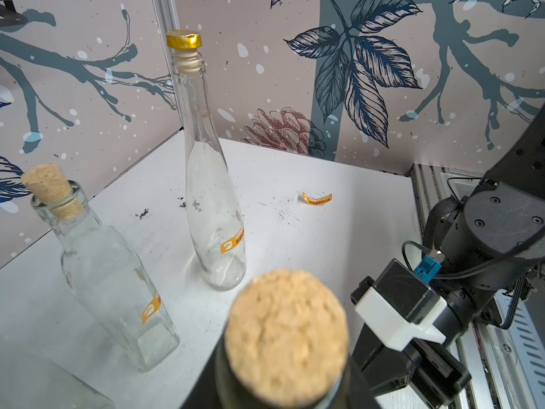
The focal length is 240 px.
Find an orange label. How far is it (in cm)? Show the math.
Location: (235, 240)
Endpoints: (221, 252), (244, 231)
Size in pixels = sqrt((244 - 221)^2 + (252 - 231)^2) = 31 px
True size: about 4.1 cm
Depth = focal length * true size / size in pixels = 240 * 4.1 / 31 = 31.7 cm
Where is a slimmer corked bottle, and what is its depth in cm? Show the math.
Location: (213, 213)
Endpoints: (171, 31), (231, 288)
Size in pixels = sqrt((231 - 171)^2 + (288 - 31)^2) = 264 px
True size: about 33.1 cm
Depth = focal length * true size / size in pixels = 240 * 33.1 / 264 = 30.1 cm
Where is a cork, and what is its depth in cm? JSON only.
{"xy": [44, 179], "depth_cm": 16.2}
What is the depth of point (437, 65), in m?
0.528
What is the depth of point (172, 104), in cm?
77.9
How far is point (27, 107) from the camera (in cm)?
44.1
